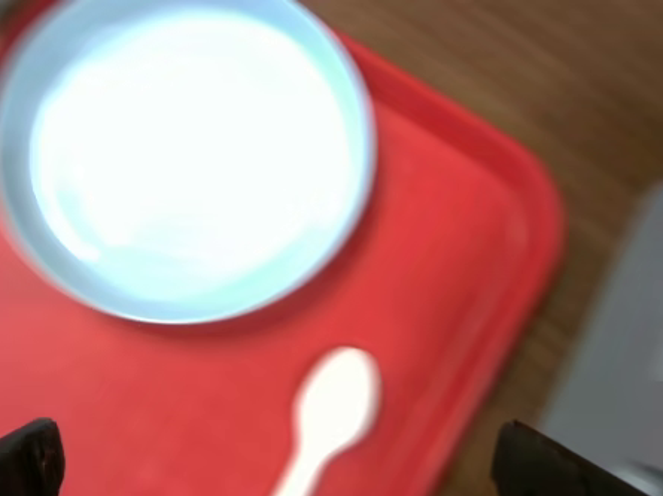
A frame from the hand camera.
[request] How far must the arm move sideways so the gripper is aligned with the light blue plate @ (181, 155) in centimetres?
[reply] left: 5.2cm
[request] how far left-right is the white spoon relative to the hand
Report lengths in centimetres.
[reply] right: 2.0cm
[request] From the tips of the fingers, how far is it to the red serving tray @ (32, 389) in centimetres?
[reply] around 18.4cm
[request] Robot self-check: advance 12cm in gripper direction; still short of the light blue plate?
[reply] yes
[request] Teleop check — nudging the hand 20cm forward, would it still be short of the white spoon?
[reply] no
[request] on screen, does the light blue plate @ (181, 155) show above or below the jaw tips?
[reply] above
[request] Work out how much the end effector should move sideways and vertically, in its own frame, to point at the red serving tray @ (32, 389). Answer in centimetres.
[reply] left: 12.0cm, down: 8.0cm
